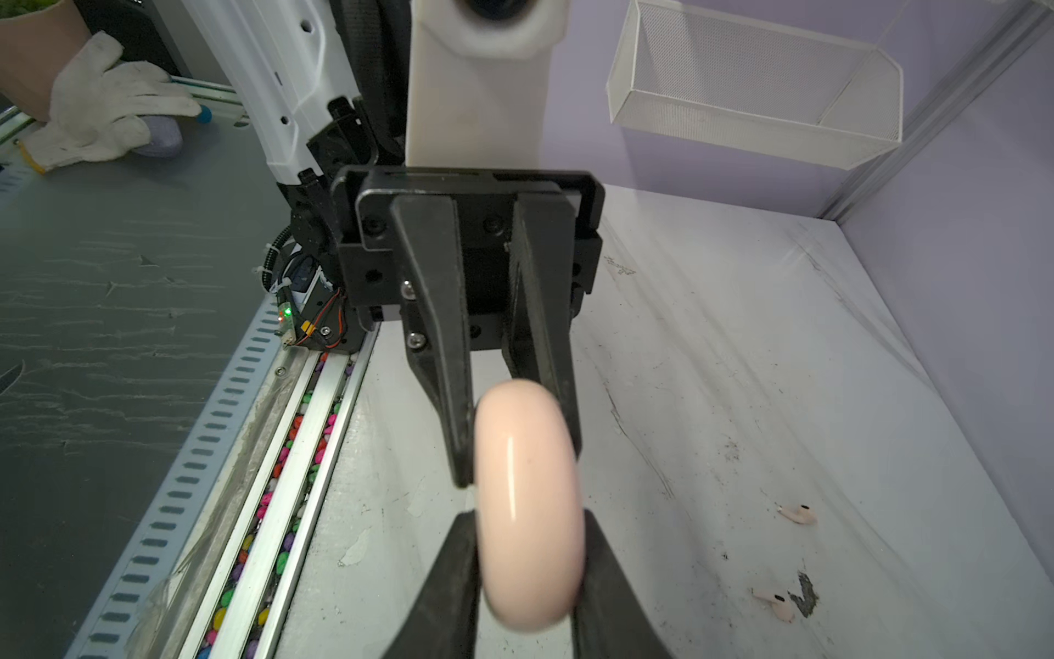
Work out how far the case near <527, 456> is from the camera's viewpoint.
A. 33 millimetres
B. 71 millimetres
B
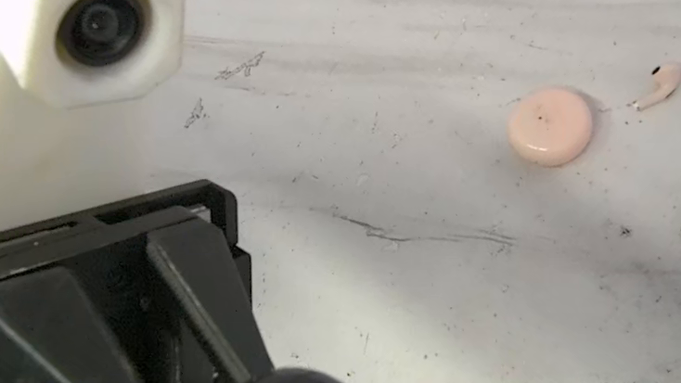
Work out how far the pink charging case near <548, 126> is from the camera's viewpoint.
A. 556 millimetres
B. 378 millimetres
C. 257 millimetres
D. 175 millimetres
B
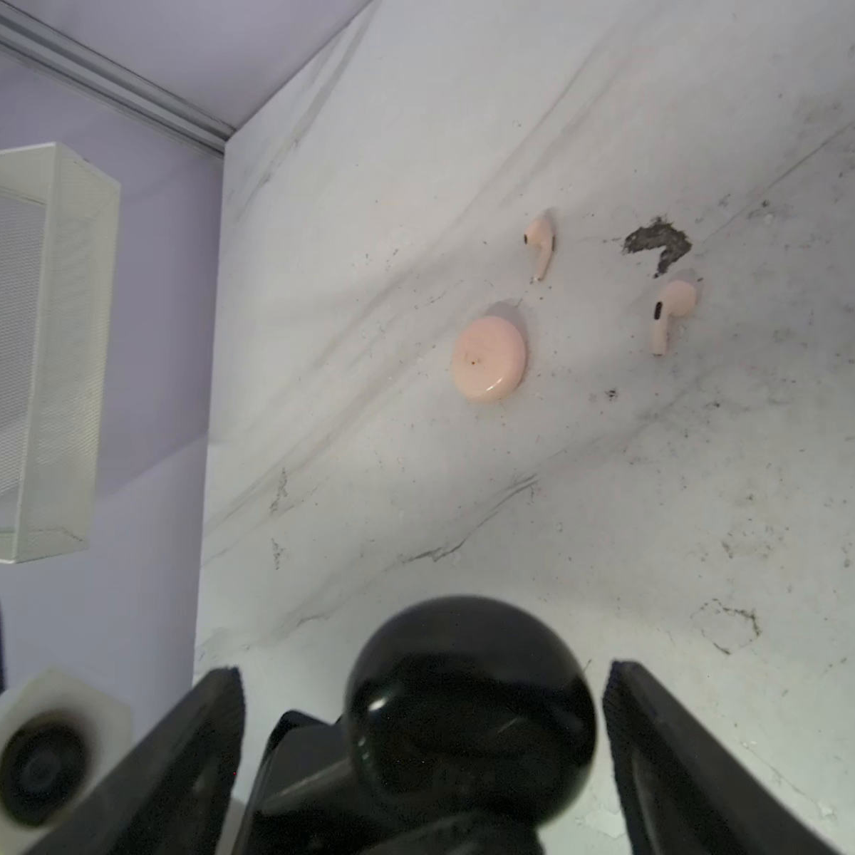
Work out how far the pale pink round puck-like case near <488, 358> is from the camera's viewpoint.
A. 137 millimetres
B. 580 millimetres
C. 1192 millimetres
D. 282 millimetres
D
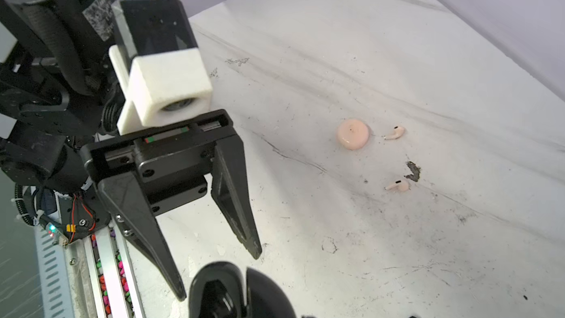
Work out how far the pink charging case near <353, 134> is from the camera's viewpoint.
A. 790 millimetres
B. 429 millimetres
B
